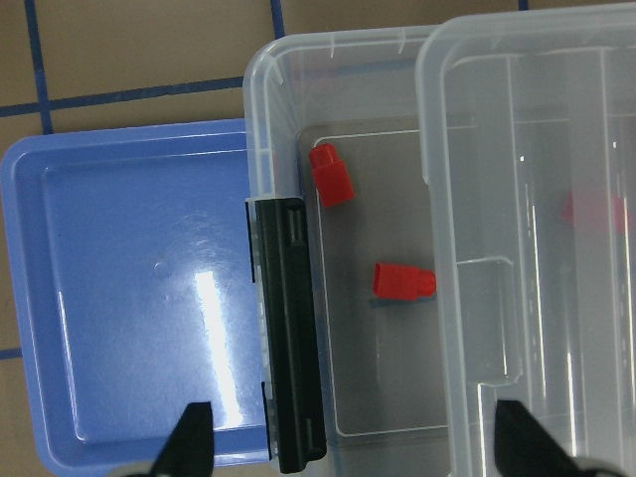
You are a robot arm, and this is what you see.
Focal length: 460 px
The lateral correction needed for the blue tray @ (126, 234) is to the left.
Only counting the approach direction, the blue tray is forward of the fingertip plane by 30.4 cm.
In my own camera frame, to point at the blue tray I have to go up.
